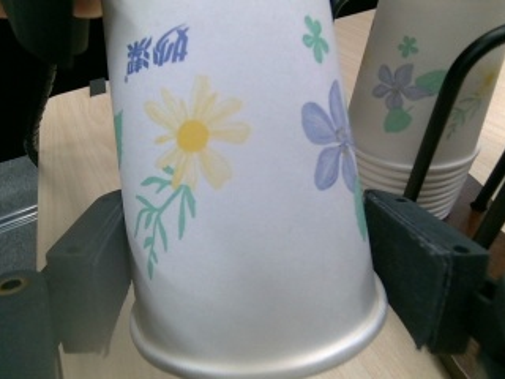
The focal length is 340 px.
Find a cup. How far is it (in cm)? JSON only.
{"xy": [259, 305], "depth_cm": 5.6}
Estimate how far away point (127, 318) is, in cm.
19.0
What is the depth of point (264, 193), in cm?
5.6
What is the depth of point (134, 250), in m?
0.07
